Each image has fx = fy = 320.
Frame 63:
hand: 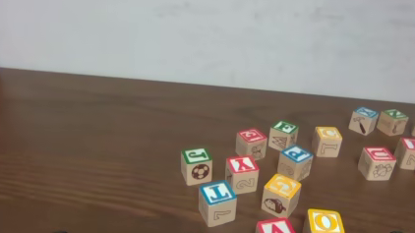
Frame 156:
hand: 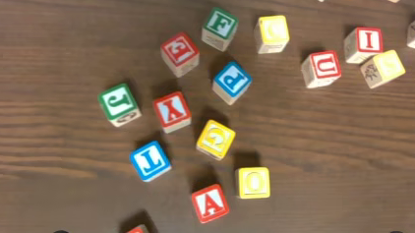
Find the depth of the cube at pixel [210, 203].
Around 30.5 cm
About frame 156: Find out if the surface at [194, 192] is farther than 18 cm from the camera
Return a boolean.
True
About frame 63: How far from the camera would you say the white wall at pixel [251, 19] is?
Around 56.6 cm
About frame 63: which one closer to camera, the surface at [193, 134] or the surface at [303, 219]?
The surface at [303, 219]
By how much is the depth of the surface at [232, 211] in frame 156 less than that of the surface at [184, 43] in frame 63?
27.5 cm
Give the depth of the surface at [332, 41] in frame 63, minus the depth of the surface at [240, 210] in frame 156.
22.4 cm
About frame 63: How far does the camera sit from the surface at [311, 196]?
Around 35.3 cm
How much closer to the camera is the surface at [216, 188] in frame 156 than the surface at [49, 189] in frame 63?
5.0 cm
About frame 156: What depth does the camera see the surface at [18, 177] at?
Around 33.0 cm
